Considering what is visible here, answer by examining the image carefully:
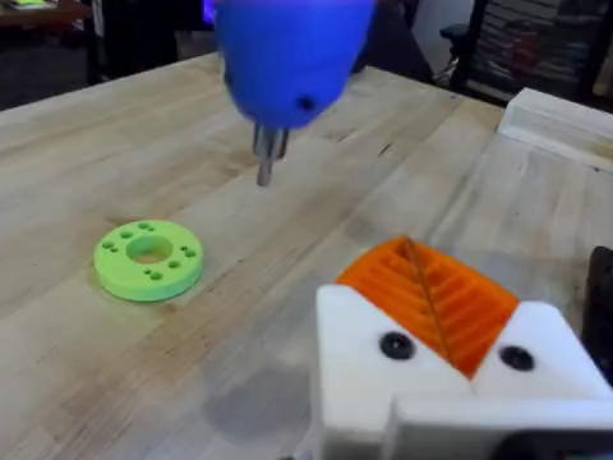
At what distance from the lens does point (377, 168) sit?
607mm

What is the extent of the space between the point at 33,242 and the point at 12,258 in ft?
0.084

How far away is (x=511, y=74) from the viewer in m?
1.569

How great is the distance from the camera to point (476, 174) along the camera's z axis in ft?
2.087

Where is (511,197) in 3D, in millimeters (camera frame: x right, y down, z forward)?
(258, -41, 596)

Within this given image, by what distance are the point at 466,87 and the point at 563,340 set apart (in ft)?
5.578

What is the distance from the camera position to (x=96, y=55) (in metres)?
2.654

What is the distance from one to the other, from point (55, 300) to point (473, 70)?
1593 millimetres

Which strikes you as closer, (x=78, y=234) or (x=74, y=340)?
(x=74, y=340)

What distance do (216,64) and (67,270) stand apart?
22.48 inches

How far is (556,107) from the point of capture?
2.459ft

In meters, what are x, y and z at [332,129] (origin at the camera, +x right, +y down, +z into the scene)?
(0.038, -0.146, 0.683)

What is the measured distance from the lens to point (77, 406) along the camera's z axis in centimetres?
28.6

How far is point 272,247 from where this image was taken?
0.443 meters

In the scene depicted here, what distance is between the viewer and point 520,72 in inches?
61.22

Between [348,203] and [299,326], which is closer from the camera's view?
[299,326]

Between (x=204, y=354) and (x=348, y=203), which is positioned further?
(x=348, y=203)

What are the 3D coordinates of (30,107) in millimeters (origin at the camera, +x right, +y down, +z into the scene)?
(-368, -162, 610)

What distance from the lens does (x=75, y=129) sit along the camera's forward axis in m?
0.578

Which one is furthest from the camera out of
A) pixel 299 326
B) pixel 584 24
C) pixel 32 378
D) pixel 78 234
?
pixel 584 24

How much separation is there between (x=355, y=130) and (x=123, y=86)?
360 millimetres

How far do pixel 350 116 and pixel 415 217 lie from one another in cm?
27.2

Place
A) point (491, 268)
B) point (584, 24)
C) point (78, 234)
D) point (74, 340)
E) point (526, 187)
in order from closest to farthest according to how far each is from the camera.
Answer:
point (74, 340)
point (78, 234)
point (491, 268)
point (526, 187)
point (584, 24)
